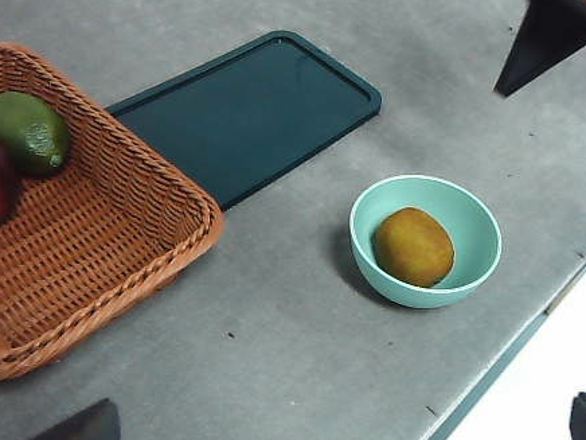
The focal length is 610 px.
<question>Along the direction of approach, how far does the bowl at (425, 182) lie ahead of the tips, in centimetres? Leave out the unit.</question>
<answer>40.2</answer>
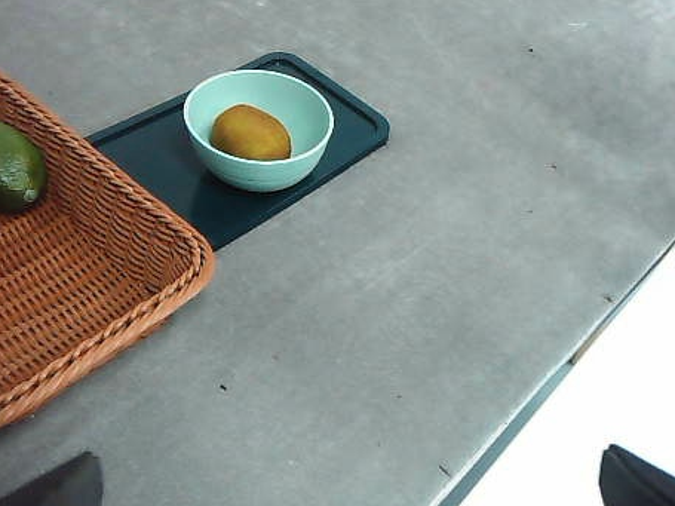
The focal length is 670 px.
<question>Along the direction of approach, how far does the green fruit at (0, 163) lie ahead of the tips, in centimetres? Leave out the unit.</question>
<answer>37.2</answer>
